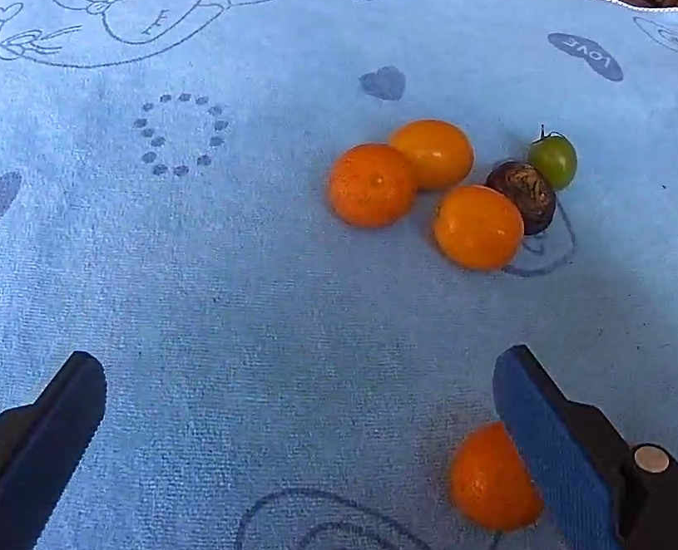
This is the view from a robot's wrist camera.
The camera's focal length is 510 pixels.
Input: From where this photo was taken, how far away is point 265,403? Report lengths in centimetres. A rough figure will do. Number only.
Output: 18
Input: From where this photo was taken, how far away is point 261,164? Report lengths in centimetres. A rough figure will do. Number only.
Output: 25
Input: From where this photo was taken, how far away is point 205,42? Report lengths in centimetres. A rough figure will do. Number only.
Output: 31
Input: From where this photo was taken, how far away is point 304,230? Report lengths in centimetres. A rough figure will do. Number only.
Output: 23
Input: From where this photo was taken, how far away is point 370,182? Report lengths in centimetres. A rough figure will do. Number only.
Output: 22
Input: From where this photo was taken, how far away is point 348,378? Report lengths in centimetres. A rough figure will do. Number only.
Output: 20
